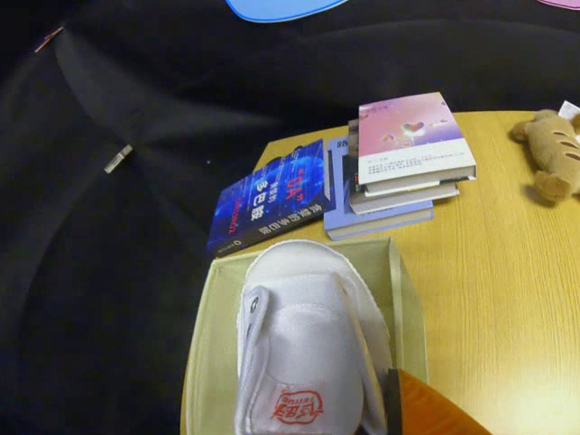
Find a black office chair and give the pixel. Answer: There isn't a black office chair in this view.
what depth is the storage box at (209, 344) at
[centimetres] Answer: 26.5 centimeters.
